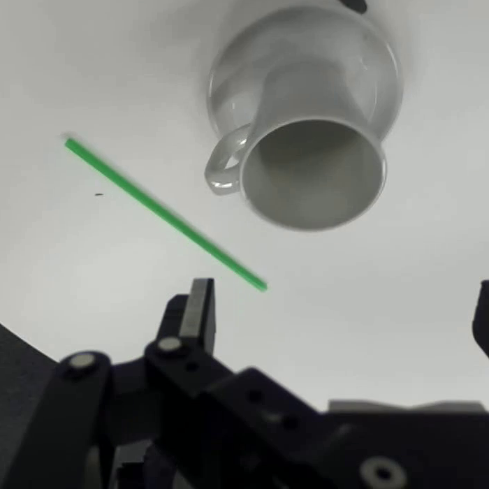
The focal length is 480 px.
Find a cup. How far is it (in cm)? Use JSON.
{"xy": [307, 175], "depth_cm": 34.8}
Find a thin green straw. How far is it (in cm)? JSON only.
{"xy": [74, 145], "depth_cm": 40.8}
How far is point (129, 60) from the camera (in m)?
0.359
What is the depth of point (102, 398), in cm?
9.6
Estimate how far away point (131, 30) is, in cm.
34.5
